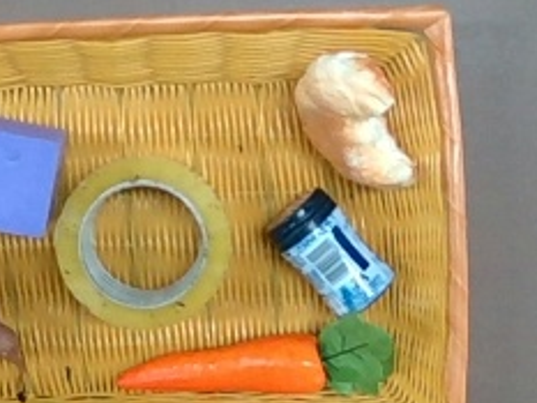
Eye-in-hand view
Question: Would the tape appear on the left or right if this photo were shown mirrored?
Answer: Right

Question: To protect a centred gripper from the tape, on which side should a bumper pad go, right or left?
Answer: Left

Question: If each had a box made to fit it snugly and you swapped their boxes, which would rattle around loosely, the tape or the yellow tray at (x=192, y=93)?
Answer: The tape

